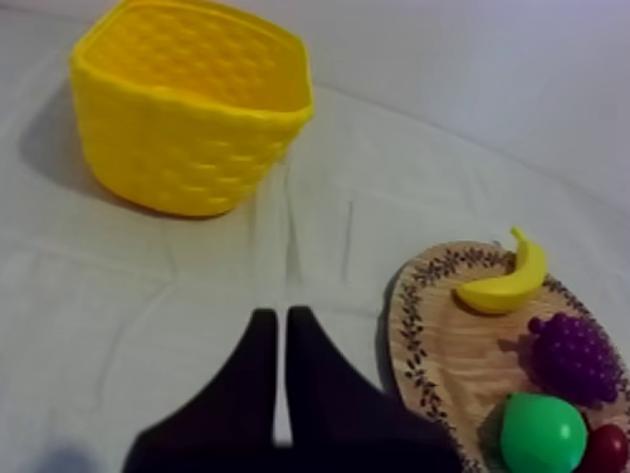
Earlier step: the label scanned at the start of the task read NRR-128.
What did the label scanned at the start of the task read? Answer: The label read NRR-128.
How far from the camera would you say the spot at x=540, y=433 is, in millimeters? Answer: 300 mm.
the depth at the basket at x=190, y=107, in millimeters? Answer: 308 mm.
Please determine whether the surface at x=401, y=159 is closer to the camera than the surface at x=404, y=286. Answer: No.
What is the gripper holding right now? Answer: Nothing
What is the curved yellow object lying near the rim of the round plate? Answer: It is a banana, probably a toy one.
At what distance from the camera does the surface at x=141, y=375 appear, in millimeters? Answer: 291 mm.
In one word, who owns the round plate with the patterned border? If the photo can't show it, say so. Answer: Unknown
